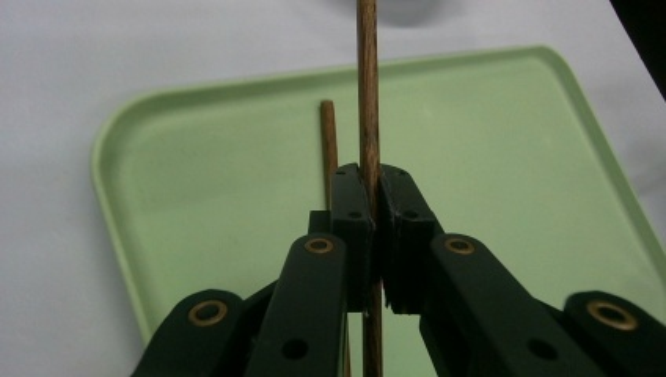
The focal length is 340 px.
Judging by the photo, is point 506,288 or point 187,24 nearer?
point 506,288

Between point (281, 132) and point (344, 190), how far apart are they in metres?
0.094

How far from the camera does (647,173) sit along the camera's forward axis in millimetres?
350

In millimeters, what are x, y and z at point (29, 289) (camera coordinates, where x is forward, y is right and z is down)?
(119, -107, 36)

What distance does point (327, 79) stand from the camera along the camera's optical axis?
0.191m

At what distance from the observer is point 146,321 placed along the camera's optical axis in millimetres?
122

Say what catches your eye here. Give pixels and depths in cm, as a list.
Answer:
- stick [369, 95]: 9.6 cm

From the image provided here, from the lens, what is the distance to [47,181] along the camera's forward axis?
130 millimetres

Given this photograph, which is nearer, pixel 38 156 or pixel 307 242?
pixel 307 242

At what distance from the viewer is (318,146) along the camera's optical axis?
0.182 metres

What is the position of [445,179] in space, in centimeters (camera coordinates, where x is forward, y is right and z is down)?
(21.8, 7.2, -0.6)

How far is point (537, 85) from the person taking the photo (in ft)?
0.987

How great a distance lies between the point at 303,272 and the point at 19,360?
4.65 inches

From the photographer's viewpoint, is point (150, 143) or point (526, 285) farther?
point (526, 285)

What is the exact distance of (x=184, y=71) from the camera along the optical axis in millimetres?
166

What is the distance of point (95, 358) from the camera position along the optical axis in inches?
4.79

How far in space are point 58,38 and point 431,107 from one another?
0.666 ft

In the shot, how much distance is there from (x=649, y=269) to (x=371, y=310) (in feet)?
1.124
